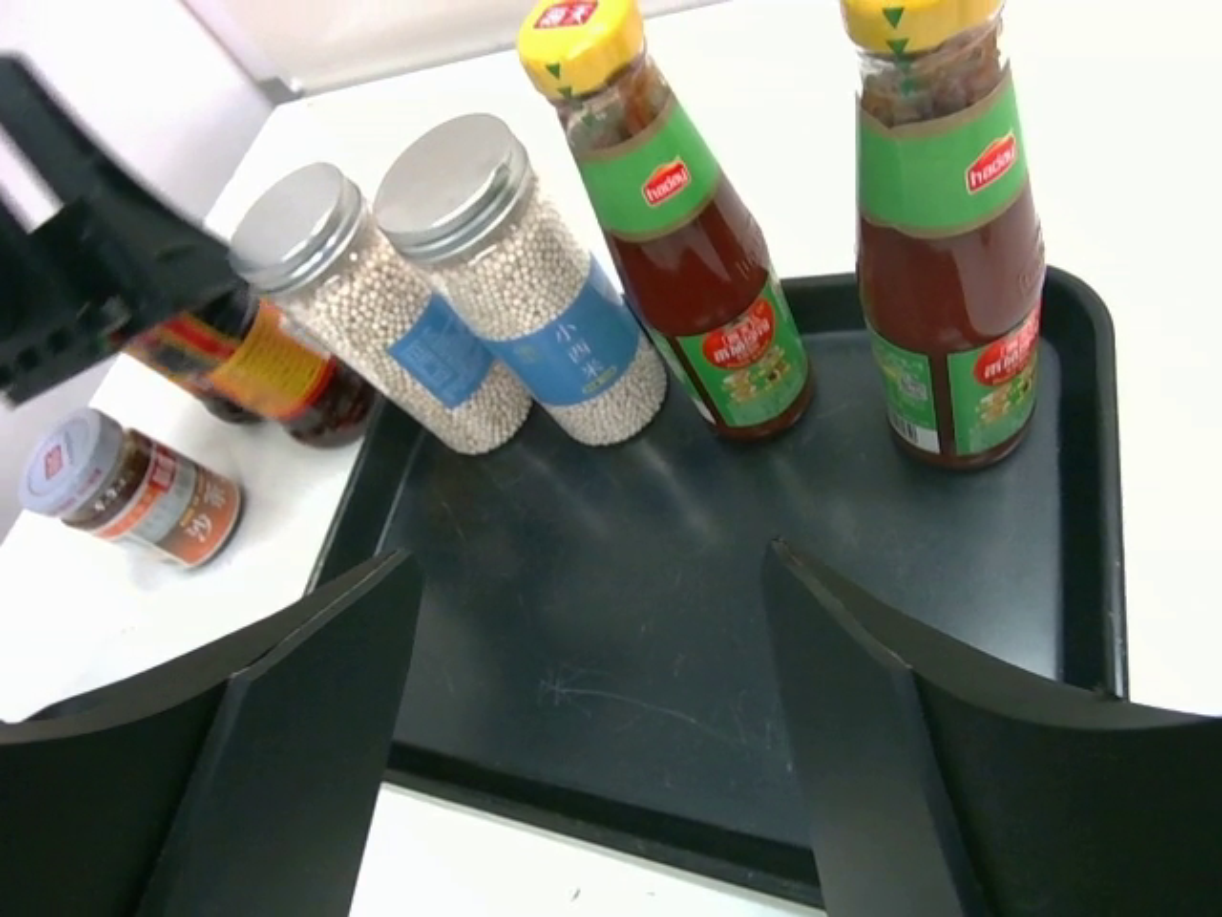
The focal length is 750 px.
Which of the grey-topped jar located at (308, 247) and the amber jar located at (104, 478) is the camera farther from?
the amber jar
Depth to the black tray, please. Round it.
31 cm
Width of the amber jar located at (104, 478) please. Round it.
6 cm
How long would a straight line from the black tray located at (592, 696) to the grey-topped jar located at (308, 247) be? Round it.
21 cm
